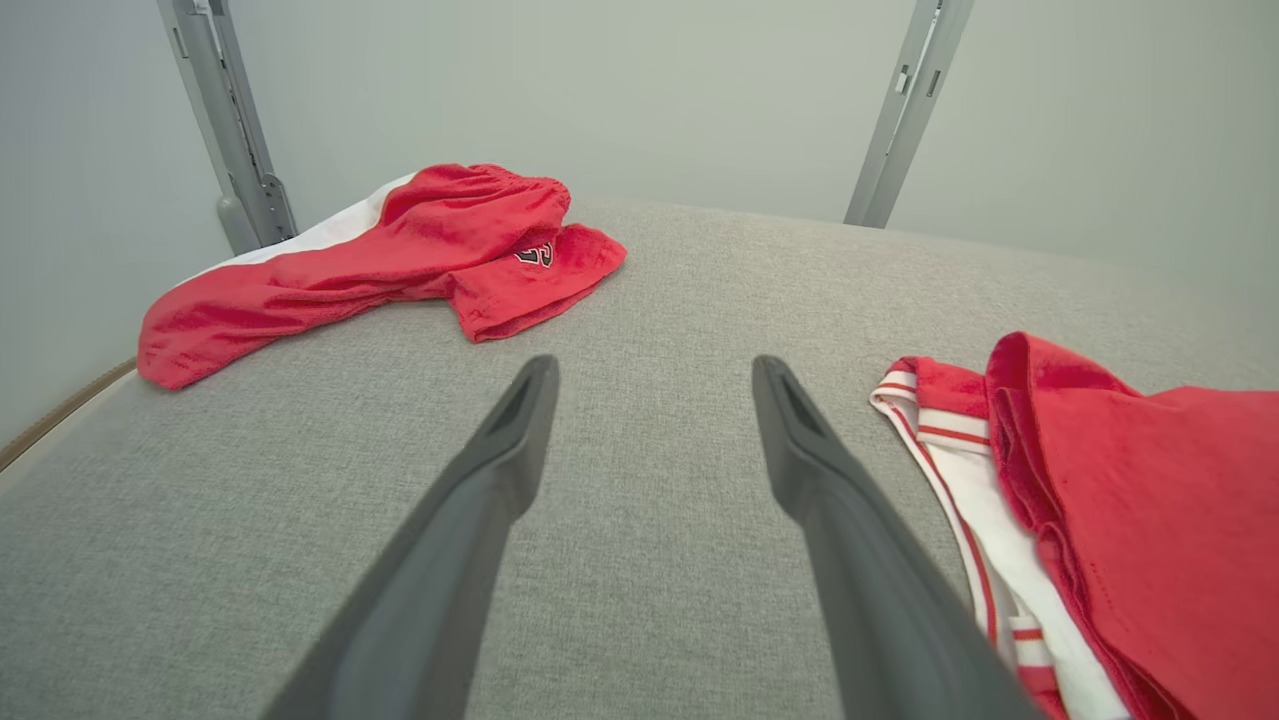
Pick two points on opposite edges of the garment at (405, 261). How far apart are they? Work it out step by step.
Physical span: about 28.6 cm
Opposite edges: (157, 300), (599, 231)
Apparent span = sqrt((599 - 157)^2 + (300 - 231)^2) = 447 px
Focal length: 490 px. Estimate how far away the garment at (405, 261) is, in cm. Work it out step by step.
Depth = focal length * physical span / apparent span = 490 * 28.6 / 447 = 31.4 cm
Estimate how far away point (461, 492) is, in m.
0.070
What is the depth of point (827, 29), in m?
0.660
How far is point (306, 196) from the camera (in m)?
0.827
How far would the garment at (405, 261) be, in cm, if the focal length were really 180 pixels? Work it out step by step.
Depth = focal length * physical span / apparent span = 180 * 28.6 / 447 = 11.5 cm
